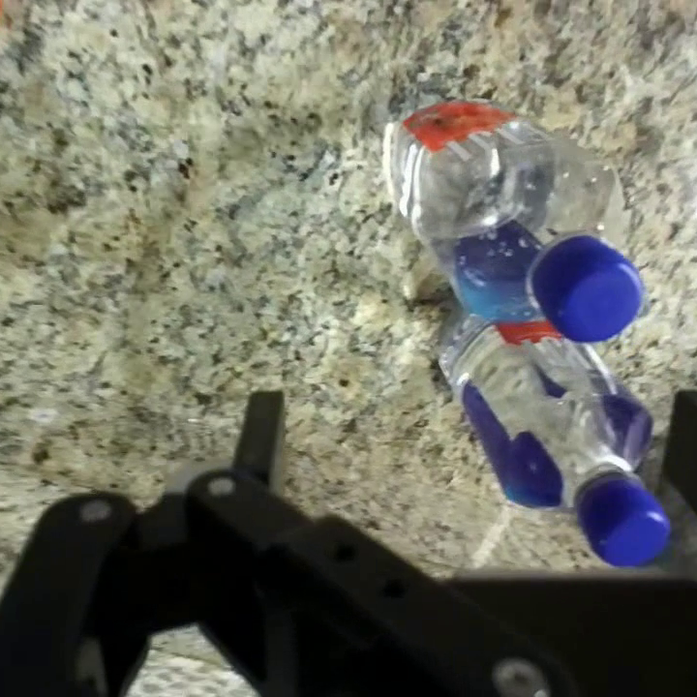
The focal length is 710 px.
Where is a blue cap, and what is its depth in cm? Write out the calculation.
Position in the image: (583, 277)
Edges: (546, 249), (624, 327)
Apparent span = sqrt((624 - 546)^2 + (327 - 249)^2) = 110 px
Real span ≈ 3.5 cm
Distance = focal length * real span / apparent span = 710 * 3.5 / 110 = 22.6 cm
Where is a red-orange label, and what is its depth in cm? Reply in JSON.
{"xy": [445, 122], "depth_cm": 31.2}
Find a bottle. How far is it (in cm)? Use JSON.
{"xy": [505, 195], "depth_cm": 27.3}
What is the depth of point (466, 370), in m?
0.38
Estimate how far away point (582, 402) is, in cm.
31.1
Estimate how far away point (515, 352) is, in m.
0.34
